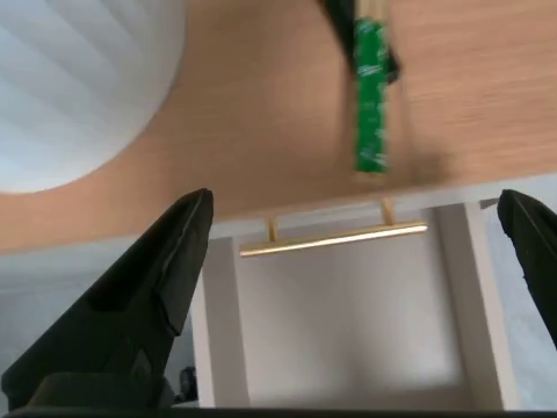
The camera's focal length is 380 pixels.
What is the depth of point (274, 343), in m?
0.57
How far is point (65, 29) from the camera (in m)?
0.12
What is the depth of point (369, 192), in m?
0.18
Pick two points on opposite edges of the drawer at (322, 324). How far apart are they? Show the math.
Actual size ≈ 35.8 cm
Edges: (194, 339), (500, 305)
Apparent size = √((500 − 194)² + (339 − 305)²) = 308 px
